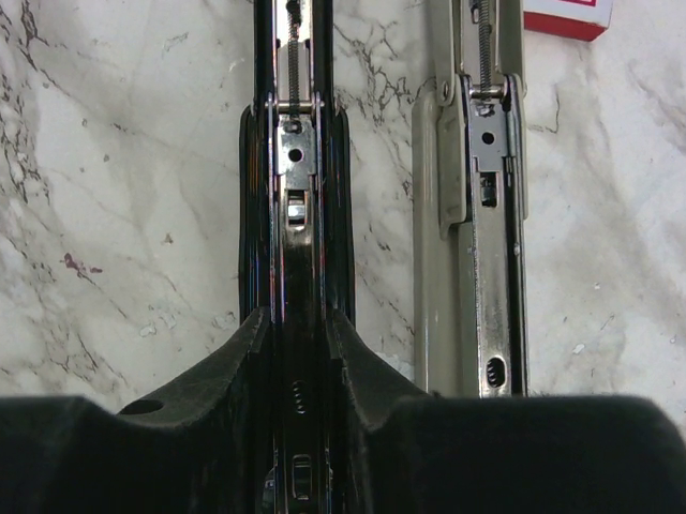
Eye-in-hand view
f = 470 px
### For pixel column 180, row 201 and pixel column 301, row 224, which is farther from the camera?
pixel column 180, row 201

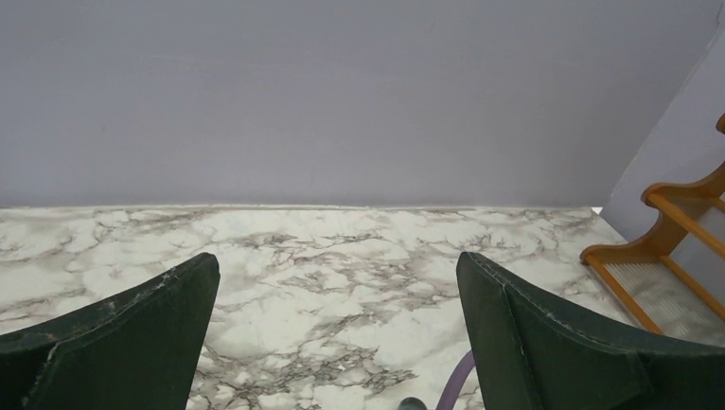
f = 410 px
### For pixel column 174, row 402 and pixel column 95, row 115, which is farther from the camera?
pixel column 95, row 115

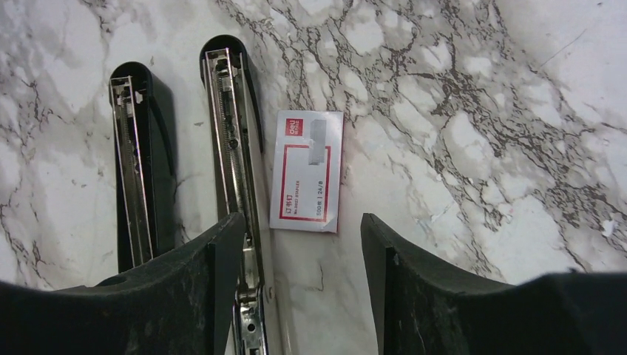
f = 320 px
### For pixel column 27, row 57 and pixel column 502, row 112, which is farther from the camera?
pixel column 27, row 57

